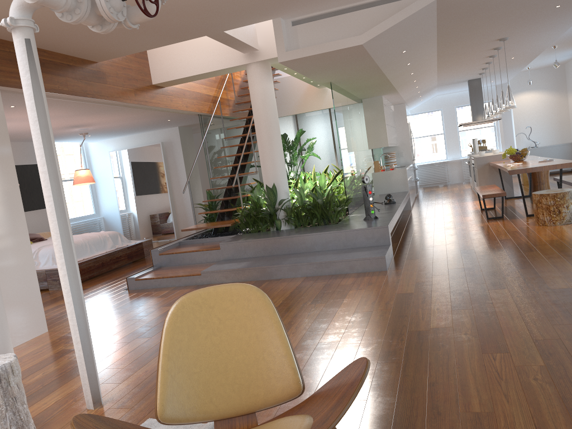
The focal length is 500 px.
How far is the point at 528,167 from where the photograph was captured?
6540 mm

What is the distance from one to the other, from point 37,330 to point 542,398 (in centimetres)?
412

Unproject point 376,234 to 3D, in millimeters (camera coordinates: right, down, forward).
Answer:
(1021, 231, 5606)

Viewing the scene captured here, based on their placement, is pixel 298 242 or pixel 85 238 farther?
pixel 85 238

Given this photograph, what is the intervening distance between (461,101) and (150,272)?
1085 cm

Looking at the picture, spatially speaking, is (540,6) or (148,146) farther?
(148,146)

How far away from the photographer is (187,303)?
2.03m

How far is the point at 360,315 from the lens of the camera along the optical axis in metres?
3.74

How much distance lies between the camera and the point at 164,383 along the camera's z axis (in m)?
1.85

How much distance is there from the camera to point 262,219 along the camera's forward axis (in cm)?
652

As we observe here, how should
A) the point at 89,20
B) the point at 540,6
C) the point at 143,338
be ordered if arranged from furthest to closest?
the point at 540,6
the point at 143,338
the point at 89,20

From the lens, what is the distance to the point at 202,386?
6.22 feet

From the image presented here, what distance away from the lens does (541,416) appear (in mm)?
2079

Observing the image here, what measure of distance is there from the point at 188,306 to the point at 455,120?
1339cm

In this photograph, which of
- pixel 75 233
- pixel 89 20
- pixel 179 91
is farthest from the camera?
pixel 75 233

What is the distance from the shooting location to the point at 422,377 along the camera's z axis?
2.59 meters

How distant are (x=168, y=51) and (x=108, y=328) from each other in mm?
3955

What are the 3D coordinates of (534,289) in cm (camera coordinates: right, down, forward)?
(189, 57, 375)

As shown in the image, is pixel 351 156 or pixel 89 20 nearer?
pixel 89 20

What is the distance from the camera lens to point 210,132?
869cm

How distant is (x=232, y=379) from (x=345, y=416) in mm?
692

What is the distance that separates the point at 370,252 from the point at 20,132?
603 centimetres

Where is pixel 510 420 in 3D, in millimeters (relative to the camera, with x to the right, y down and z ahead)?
(942, 867, 2081)
